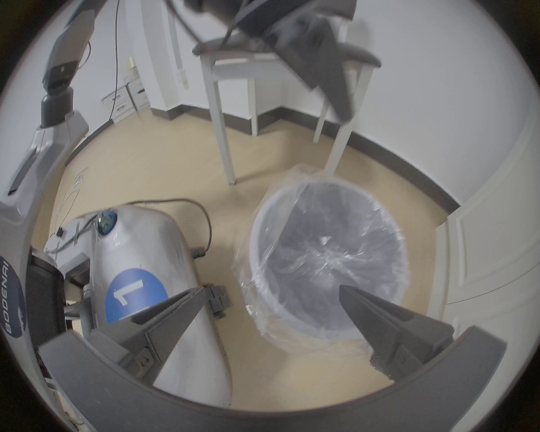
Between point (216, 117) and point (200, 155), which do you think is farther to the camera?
point (200, 155)

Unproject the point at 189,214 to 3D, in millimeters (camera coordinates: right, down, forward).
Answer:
(-283, -9, 472)

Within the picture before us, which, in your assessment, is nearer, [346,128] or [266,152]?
[346,128]

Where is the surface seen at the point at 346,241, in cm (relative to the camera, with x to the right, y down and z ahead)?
(13.6, 4.3, 24.2)

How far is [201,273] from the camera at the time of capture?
14.78 inches

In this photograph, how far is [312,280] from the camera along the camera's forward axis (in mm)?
252

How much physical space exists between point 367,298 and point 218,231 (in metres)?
0.436

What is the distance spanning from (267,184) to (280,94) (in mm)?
605

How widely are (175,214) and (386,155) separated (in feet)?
3.311

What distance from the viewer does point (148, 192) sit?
0.526 meters

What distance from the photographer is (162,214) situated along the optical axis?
0.211 metres

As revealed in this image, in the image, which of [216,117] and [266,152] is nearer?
[216,117]

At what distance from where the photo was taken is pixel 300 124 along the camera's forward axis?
793 mm

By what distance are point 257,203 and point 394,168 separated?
0.753 meters

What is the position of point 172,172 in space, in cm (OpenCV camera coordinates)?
(-45.4, -20.7, 58.5)

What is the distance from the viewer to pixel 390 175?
2.006 ft

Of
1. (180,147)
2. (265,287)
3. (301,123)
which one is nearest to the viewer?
(265,287)

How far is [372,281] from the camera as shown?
0.618 ft

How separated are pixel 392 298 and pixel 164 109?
158.4cm

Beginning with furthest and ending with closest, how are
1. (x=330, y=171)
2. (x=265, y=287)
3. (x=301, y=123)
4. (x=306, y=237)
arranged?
(x=301, y=123)
(x=330, y=171)
(x=306, y=237)
(x=265, y=287)

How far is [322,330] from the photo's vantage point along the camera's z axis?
0.418 feet

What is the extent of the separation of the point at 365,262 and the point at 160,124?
1.545 m

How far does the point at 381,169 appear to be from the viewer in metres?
0.628
